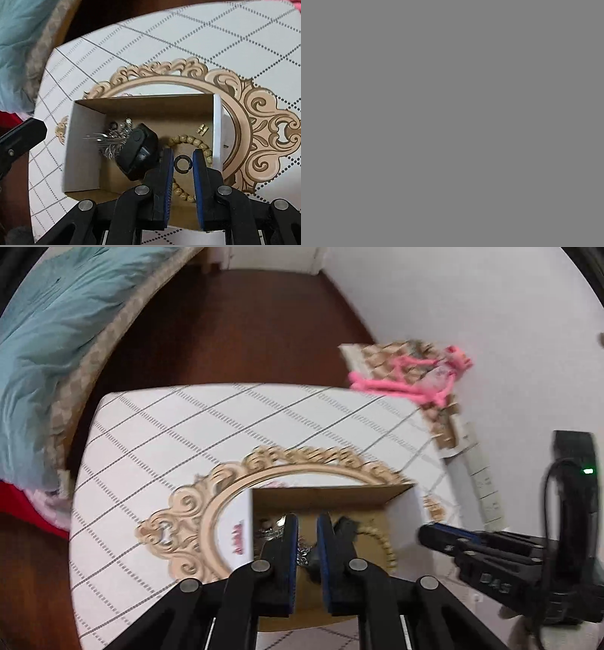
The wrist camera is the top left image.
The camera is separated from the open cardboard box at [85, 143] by 24.1 centimeters.
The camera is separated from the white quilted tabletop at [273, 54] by 18.9 centimeters.
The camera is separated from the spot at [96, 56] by 32.8 centimeters.
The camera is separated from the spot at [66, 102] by 33.8 centimeters.
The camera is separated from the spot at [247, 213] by 6.0 centimeters.
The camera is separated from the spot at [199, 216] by 7.4 centimeters.
